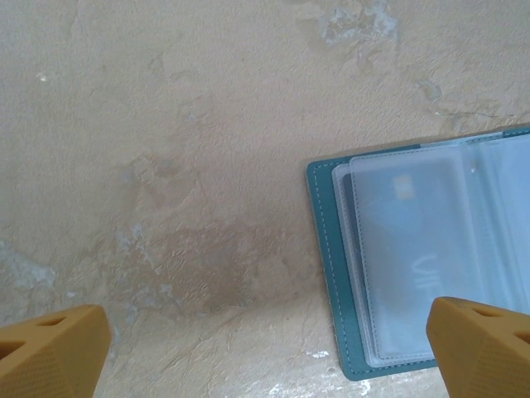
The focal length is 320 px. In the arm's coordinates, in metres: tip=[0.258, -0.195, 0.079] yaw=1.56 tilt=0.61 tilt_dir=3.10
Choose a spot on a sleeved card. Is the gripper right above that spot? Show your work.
Sleeved card: at (406, 240)
Where the gripper would land: (261, 287)
Gap right in the picture ≈ 0.068 m
Gap up in the picture ≈ 0.023 m
Picture right, in the arm's axes = (cos(yaw), sin(yaw)) = (cos(1.56), sin(1.56)) = (0.011, 1.000)
Picture up, in the arm's axes = (-sin(yaw), cos(yaw)) = (-1.000, 0.011)
Move = gap right × picture right + gap up × picture up = 0.068 × (0.011, 1.000) + 0.023 × (-1.000, 0.011) = (-0.022, 0.068) m
Target = tip + move = (0.258, -0.195) + (-0.022, 0.068) = (0.236, -0.127) m
Length of the move = √((-0.022)² + 0.068²) = 0.071 m
Lined up (within 0.02 m)? 0.071 ≥ 0.02, so no
